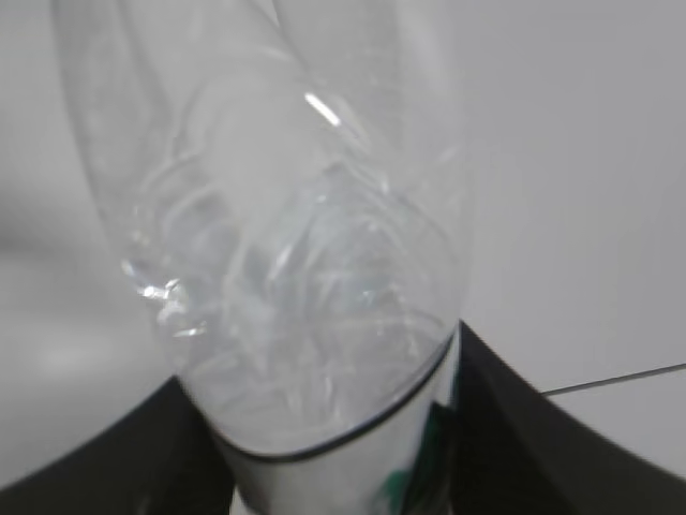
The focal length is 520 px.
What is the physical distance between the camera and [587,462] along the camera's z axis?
6.7 cm

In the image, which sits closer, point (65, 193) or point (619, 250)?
point (65, 193)

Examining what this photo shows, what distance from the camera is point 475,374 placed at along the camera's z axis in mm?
91

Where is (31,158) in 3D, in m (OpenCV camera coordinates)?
(-0.128, -0.033, 0.217)

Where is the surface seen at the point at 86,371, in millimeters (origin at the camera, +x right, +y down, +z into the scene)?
(-101, 52, 206)

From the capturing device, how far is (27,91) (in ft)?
0.74

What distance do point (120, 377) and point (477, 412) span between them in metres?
0.18

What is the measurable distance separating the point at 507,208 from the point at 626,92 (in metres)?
0.10

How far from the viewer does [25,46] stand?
0.23 m

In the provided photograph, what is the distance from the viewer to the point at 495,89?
340 millimetres

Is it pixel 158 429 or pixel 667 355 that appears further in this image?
pixel 667 355

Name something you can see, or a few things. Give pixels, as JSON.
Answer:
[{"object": "bottle", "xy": [289, 236]}]

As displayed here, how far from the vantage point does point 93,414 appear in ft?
0.67

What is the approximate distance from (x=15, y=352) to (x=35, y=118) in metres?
0.10

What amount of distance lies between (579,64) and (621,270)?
5.24 inches

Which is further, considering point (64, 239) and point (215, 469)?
point (64, 239)

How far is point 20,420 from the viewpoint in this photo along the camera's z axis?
0.18m

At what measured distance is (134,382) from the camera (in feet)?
0.73
